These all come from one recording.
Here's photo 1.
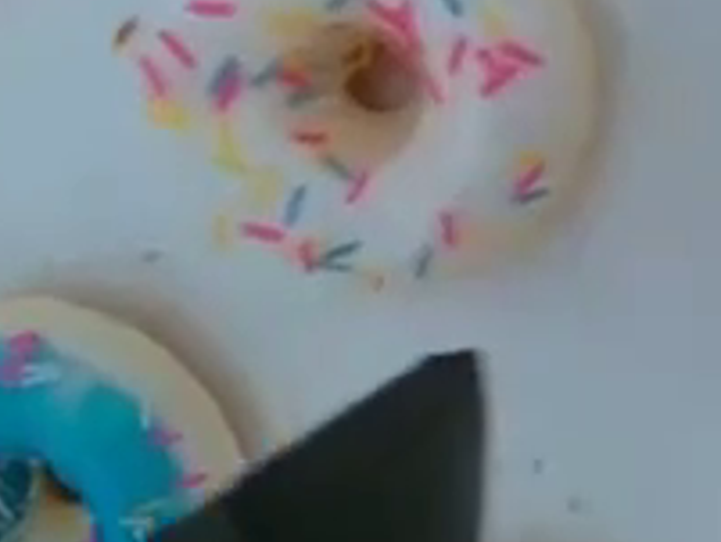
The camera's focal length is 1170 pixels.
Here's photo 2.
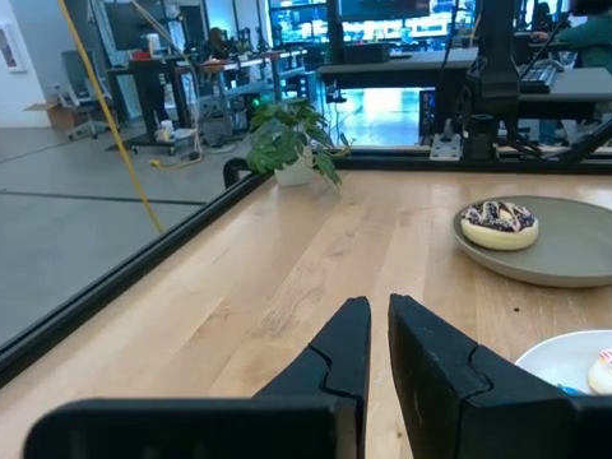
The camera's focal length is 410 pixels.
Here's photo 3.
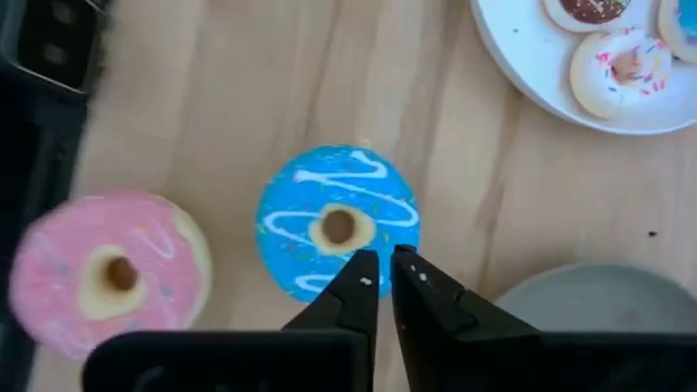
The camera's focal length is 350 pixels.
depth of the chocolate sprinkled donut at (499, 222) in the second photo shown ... 42 centimetres.
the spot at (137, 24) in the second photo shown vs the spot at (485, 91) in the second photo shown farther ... The spot at (137, 24) in the second photo shown.
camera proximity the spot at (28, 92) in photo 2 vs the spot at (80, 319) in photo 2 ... The spot at (80, 319) in photo 2.
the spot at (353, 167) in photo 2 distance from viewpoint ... 72 centimetres.
